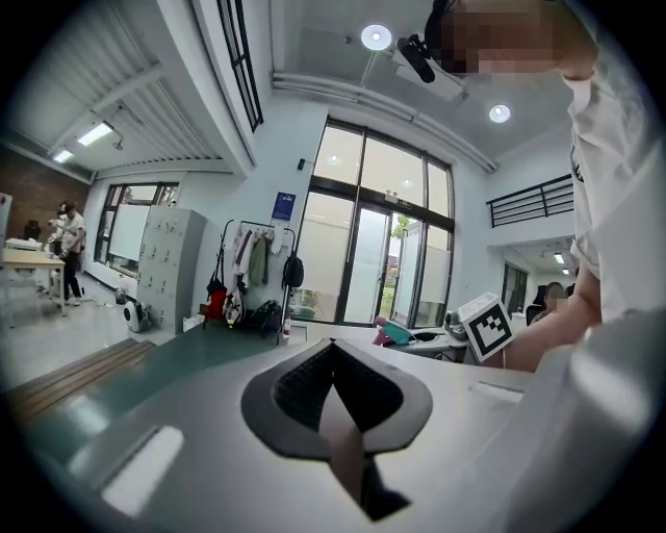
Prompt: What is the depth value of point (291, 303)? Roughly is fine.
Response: 2.6 m

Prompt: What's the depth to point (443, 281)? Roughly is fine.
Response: 3.1 m

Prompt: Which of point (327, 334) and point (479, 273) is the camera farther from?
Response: Point (479, 273)

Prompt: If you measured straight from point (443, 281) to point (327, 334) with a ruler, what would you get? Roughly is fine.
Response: 3.5 m

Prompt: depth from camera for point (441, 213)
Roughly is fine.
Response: 3.2 m

